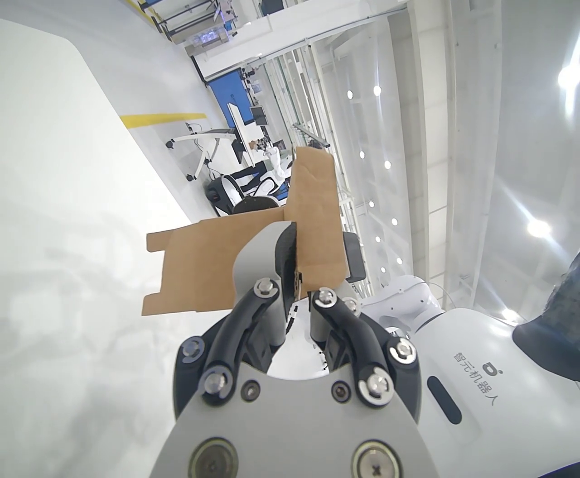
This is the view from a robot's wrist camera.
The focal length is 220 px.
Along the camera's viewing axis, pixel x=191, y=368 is 2.6 inches out.
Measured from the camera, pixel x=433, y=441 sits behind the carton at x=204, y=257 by 3.9 inches.
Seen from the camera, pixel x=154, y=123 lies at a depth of 79.7 inches.
